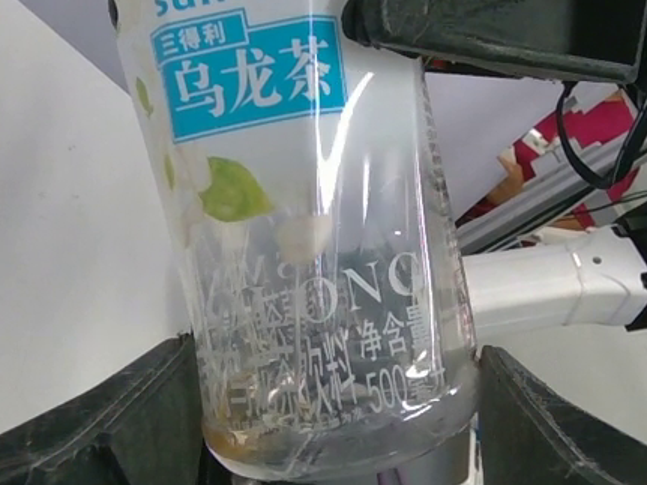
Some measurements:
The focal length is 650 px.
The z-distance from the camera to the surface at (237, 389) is 12.8 cm.
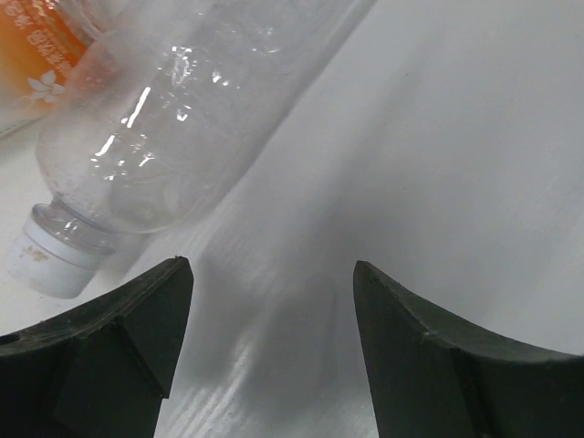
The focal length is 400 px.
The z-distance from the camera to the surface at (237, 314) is 17.0 cm.
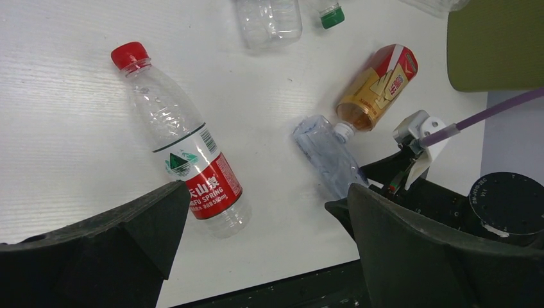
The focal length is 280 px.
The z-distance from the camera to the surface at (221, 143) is 36.2 cm.
